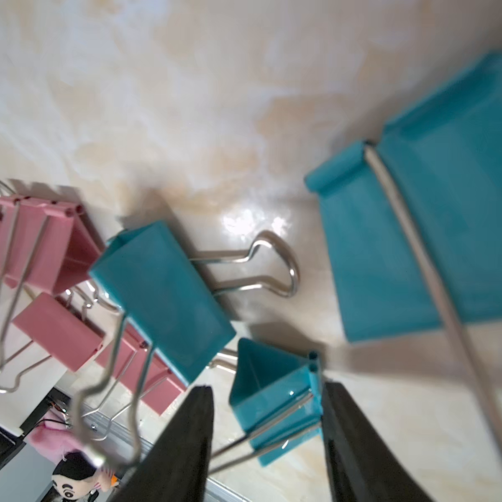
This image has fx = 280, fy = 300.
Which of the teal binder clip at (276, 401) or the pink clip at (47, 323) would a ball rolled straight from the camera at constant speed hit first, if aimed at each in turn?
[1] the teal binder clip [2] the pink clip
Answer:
[1]
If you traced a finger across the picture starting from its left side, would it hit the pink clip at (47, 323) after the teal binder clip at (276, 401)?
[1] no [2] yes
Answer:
[1]
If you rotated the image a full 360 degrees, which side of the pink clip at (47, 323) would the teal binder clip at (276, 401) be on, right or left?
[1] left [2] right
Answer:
[2]
